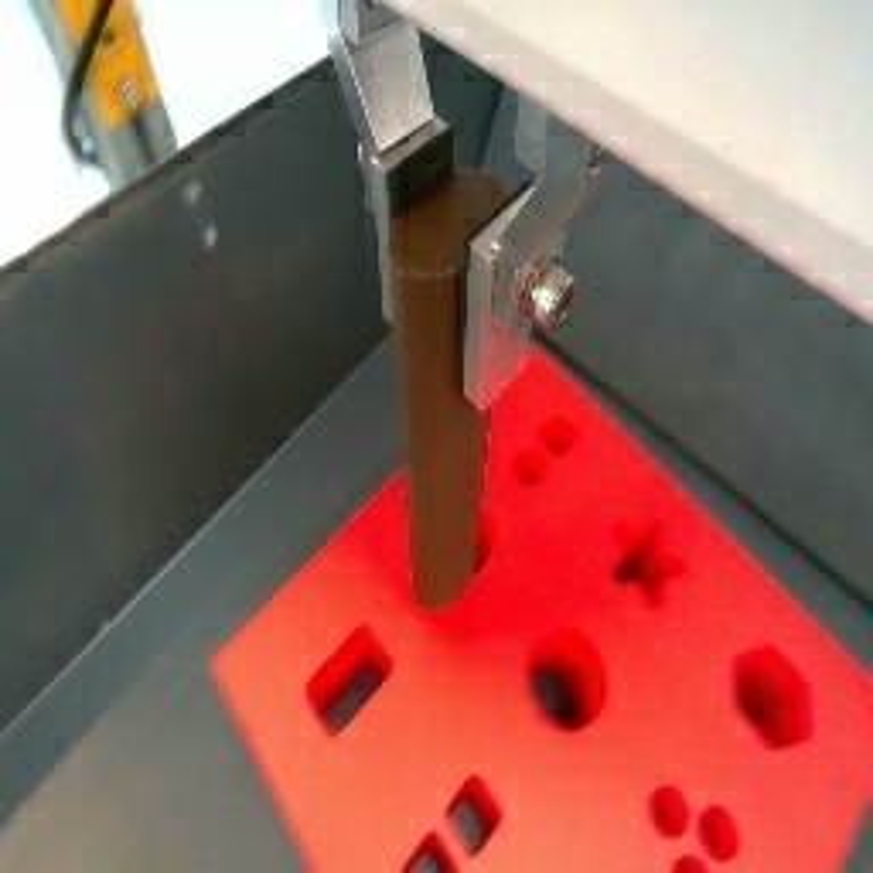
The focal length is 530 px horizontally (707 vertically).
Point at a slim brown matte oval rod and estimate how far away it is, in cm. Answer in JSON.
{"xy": [445, 434], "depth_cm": 15.7}
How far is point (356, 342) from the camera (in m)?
0.386
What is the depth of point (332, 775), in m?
0.228
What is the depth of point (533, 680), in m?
0.283
